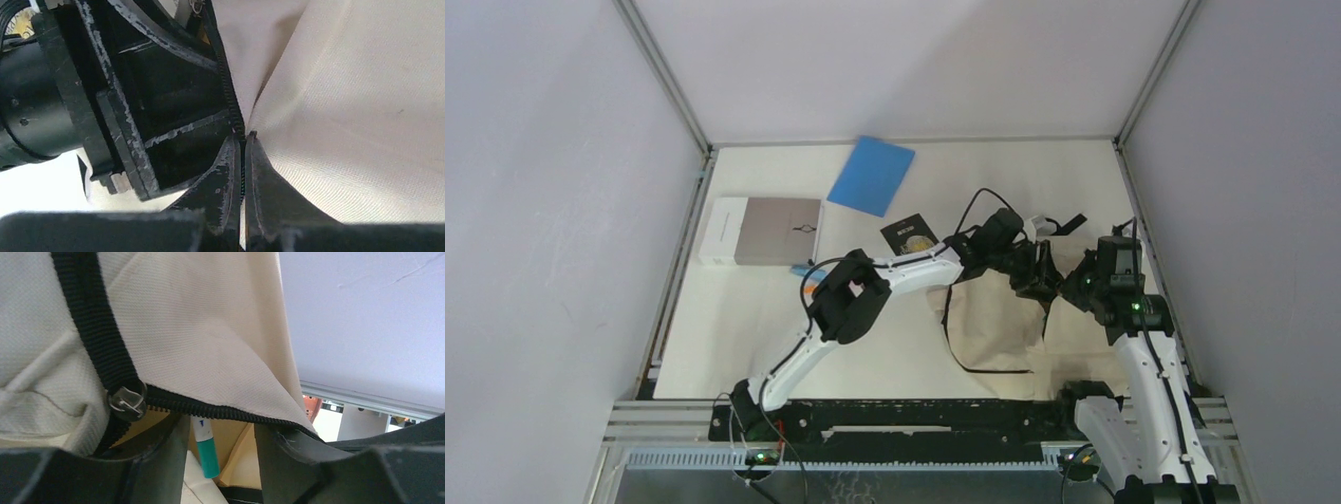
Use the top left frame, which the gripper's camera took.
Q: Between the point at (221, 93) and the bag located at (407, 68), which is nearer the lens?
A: The point at (221, 93)
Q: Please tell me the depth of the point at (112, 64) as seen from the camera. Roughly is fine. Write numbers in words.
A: Fifteen centimetres
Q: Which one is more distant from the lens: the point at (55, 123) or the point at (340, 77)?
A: The point at (340, 77)
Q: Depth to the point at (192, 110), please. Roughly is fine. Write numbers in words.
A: Sixteen centimetres
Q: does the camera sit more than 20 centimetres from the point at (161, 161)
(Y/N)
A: N
